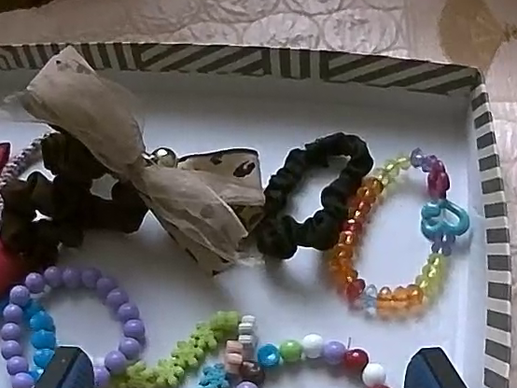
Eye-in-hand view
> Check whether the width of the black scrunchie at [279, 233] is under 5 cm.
yes
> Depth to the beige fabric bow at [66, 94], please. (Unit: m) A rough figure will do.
Maybe 0.22 m.
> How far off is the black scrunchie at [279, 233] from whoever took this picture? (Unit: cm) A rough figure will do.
About 24 cm from the camera.
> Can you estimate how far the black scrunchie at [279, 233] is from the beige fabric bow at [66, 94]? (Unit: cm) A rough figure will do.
They're about 10 cm apart.
